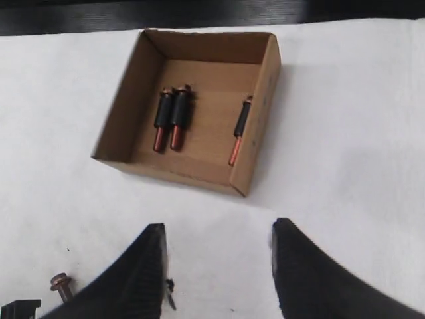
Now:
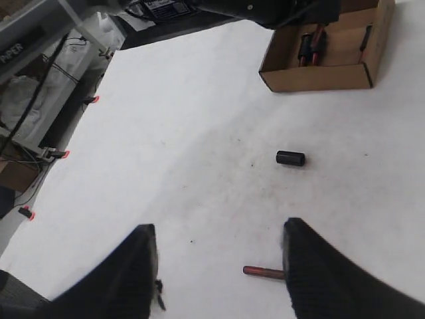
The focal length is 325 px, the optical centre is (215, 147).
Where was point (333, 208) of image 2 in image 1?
out of view
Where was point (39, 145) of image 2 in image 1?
out of view
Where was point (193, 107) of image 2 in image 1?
[9, 169]
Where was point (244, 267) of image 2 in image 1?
out of view
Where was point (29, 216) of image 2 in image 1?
out of view
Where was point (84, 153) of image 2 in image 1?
out of view
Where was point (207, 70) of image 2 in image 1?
[32, 106]
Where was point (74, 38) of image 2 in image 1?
out of view
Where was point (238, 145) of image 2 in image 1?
[68, 255]
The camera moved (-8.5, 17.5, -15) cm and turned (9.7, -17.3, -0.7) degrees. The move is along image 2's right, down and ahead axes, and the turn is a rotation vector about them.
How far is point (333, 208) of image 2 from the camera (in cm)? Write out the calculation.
Same point in image 1: out of view, so can't triangulate
Depth: about 37.6 cm
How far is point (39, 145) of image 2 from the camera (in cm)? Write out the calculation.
Same point in image 1: out of view, so can't triangulate
Depth: about 260.7 cm
